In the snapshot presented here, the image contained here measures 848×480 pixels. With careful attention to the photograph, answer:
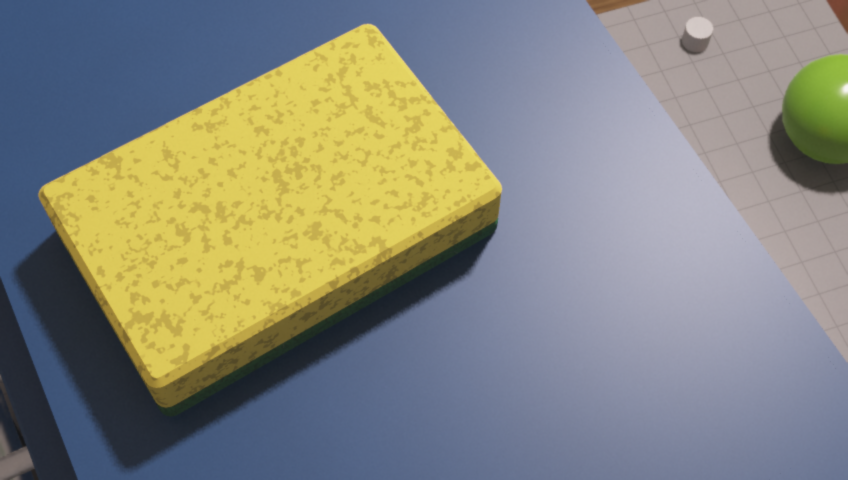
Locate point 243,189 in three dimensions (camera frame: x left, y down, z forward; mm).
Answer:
(52, -14, 354)

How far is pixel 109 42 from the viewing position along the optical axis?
0.41 meters

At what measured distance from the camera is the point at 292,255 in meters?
0.34

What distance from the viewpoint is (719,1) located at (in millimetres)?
896

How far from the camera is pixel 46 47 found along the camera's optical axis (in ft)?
1.34

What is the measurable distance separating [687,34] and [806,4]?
102 millimetres

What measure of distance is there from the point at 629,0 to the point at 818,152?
1186 mm

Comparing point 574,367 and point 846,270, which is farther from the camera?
point 846,270

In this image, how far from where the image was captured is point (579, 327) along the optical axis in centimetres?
36.1

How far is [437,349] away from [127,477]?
0.306ft

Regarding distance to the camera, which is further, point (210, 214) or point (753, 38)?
point (753, 38)

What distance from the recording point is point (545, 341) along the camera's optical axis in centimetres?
35.9

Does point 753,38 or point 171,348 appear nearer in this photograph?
point 171,348

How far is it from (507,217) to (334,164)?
0.188 ft

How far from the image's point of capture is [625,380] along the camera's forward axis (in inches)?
13.90

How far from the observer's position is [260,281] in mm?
340

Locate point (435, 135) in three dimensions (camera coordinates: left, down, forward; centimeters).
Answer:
(-0.3, -3.1, 36.4)

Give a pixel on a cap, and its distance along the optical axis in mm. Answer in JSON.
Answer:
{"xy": [697, 34], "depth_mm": 861}
